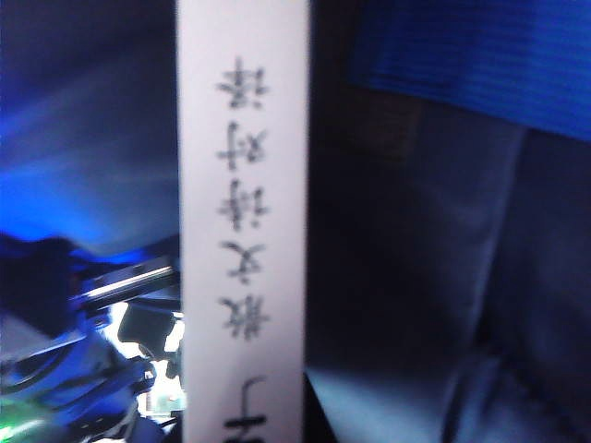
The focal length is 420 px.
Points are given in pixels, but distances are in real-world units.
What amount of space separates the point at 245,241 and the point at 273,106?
0.069 ft

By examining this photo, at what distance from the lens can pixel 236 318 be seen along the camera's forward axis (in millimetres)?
67

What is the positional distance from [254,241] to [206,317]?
14mm

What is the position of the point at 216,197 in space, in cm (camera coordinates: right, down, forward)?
(-1.3, -0.3, 6.4)

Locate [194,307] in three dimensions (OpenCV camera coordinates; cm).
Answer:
(-1.7, 1.4, 6.6)

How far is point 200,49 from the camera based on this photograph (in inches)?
2.41

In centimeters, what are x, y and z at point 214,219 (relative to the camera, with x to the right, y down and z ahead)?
(-1.3, 0.0, 6.4)

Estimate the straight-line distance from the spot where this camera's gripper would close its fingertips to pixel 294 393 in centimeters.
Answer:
2.6

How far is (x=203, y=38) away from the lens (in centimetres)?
6.1

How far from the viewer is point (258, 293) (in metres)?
0.067

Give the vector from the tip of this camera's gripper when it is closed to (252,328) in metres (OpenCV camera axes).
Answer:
(0.001, -0.020, -0.028)

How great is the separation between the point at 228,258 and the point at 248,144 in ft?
0.059

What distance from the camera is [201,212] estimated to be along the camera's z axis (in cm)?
6.4

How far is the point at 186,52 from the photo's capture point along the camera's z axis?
0.061 metres

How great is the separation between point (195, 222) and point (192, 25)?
0.094 feet

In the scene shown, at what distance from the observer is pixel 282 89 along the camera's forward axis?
0.209 feet

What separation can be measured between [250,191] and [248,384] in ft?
0.104

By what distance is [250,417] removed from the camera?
0.230 ft

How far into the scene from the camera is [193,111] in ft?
0.204
